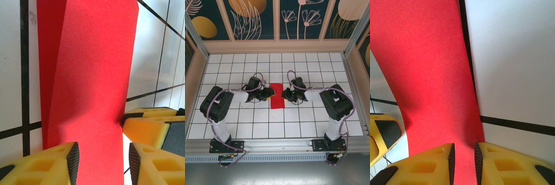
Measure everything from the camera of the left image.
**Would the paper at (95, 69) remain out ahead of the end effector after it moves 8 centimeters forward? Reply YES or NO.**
NO

